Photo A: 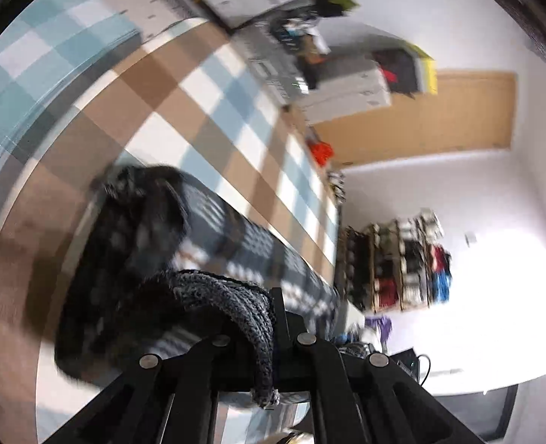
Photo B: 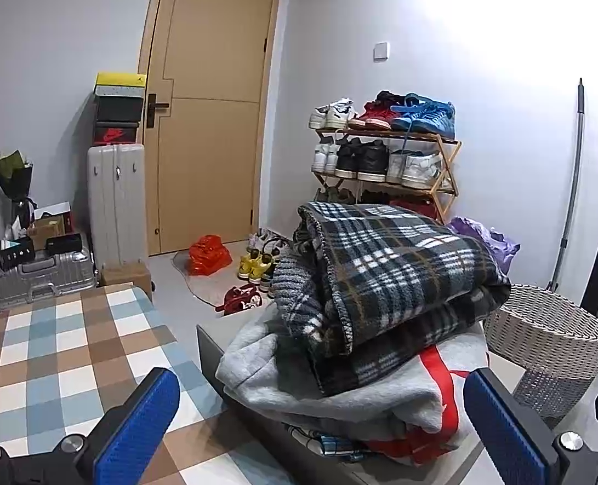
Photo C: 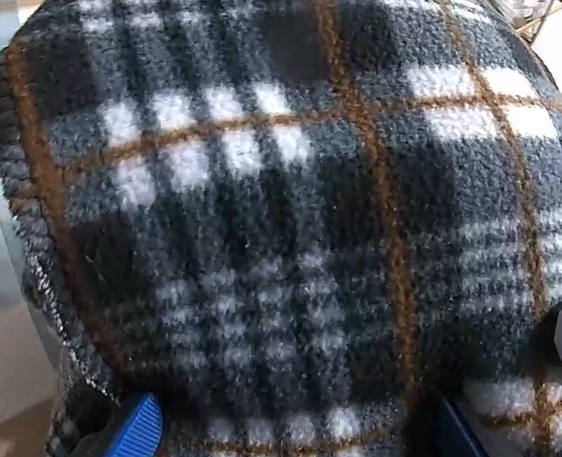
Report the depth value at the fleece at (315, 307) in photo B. 21.8 cm
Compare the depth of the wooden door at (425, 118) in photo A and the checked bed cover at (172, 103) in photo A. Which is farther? the wooden door
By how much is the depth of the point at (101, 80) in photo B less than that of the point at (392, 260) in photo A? 27.3 cm
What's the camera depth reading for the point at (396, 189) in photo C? 10.2 cm
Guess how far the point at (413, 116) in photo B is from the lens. 108.2 cm
